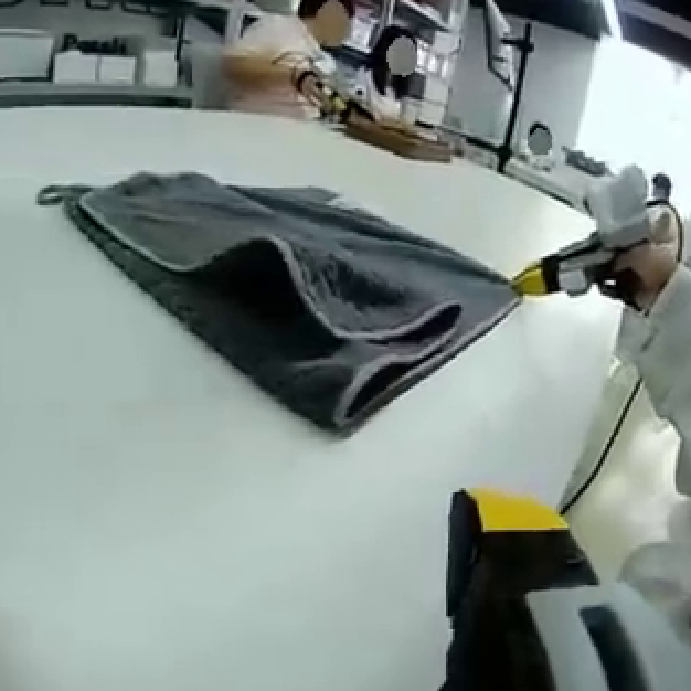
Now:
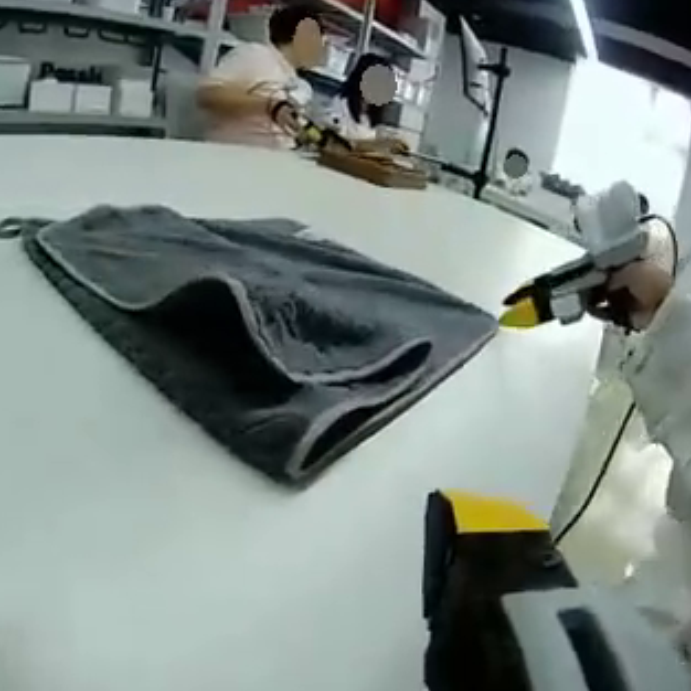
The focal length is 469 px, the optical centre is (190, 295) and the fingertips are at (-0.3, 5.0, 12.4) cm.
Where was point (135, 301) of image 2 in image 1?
[183, 262]
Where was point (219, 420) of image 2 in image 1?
[267, 372]
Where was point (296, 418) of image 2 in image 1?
[340, 370]
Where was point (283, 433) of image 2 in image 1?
[329, 383]
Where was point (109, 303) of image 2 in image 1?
[157, 265]
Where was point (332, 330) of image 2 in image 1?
[368, 290]
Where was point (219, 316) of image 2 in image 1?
[267, 275]
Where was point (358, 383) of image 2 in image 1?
[395, 341]
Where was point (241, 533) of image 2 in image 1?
[286, 482]
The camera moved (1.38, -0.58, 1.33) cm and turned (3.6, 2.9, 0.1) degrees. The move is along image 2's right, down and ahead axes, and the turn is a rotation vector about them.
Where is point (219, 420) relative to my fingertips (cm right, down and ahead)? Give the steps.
In image 1: (267, 372)
Lens distortion: small
Corrected for the turn = (267, 372) rotated by (-3.6, -2.9, -0.1) degrees = (244, 402)
Disparity in x = 244 - 219 = 25 px
Pixels from centre = 244 - 190 = 54 px
Depth = (focal length * move right - pixels from centre * move ahead) / disparity = (469 * 1.38 - 54 * 1.33) / 25 = (647.22 - 71.82) / 25 = 575.4 / 25 = 23.0 cm
Right of the camera: about 1.5 cm
Down from the camera: about 6.3 cm
Offset = (right, down, depth) - fingertips = (1.5, 6.3, 23.0) - (-0.3, 5.0, 12.4) = (1.8, 1.3, 10.6) cm
Is that point where the fingertips would close? no
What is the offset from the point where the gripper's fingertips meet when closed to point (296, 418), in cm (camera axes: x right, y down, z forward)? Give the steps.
In image 1: (340, 370)
Lens distortion: too large to triangulate
Estimated depth: about 22.1 cm
Right of the camera: about 5.2 cm
Down from the camera: about 6.1 cm
Offset = (right, down, depth) - fingertips = (5.2, 6.1, 22.1) - (-0.3, 5.0, 12.4) = (5.5, 1.1, 9.7) cm
Is that point where the fingertips would close? no
